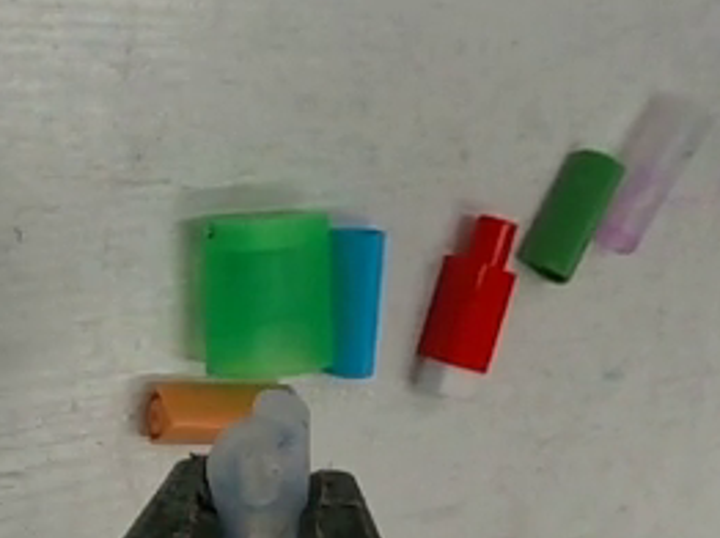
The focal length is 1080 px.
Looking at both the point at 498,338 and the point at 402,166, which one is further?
the point at 498,338

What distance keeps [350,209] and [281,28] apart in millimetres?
39

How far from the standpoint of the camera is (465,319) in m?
0.235

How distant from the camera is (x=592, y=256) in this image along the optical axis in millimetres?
268

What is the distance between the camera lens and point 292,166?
0.219 metres

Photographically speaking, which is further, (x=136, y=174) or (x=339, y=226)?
(x=339, y=226)

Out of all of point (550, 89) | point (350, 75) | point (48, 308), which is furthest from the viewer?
point (550, 89)

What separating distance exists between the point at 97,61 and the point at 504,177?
9.8cm

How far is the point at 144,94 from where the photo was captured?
200 millimetres

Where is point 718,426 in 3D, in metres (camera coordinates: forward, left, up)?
(0.305, -0.101, -0.045)

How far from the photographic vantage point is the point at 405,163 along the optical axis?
23.3 cm

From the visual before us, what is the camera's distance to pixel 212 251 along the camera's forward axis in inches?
7.98

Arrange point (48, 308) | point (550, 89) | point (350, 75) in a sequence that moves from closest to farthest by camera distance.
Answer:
point (48, 308) < point (350, 75) < point (550, 89)

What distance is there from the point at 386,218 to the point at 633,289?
0.080 m

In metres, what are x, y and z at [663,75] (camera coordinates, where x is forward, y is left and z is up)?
(0.271, -0.074, 0.047)

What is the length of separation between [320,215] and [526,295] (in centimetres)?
6.9

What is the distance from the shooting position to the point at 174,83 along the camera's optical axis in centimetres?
20.3

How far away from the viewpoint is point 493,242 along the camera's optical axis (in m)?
0.238

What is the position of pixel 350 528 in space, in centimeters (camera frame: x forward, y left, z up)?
(11.6, 0.1, -2.8)

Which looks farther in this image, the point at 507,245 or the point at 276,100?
the point at 507,245

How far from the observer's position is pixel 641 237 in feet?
0.855

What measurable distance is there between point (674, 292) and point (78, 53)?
0.167 metres

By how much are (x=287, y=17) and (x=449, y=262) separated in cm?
6.4
